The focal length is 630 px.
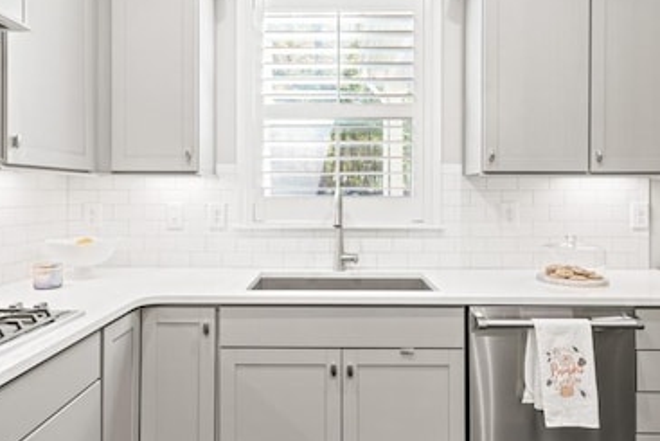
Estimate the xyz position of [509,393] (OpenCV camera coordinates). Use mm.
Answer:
(661, 632, 2322)

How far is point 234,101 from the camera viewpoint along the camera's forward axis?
3.06 meters

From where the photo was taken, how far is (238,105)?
10.0 feet

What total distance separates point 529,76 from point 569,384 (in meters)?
1.27

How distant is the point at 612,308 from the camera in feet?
7.63

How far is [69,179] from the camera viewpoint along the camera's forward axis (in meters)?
3.05

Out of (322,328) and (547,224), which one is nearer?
(322,328)

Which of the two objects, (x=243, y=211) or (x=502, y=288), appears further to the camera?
(x=243, y=211)

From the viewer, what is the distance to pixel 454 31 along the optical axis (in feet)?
9.87

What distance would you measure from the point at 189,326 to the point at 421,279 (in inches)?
43.8

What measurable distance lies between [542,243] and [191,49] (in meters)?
1.87

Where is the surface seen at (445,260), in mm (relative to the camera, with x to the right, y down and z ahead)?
(560, 190, 3053)

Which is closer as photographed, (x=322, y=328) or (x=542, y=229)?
(x=322, y=328)

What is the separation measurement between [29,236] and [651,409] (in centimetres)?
258

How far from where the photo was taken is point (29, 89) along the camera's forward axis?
2115 mm

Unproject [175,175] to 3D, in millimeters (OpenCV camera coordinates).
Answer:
(-683, -201, 2765)

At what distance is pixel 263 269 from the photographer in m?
3.05

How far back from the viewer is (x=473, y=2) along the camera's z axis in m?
2.79

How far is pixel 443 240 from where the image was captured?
305 centimetres

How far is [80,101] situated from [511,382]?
2010 mm

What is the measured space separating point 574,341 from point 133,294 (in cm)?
162
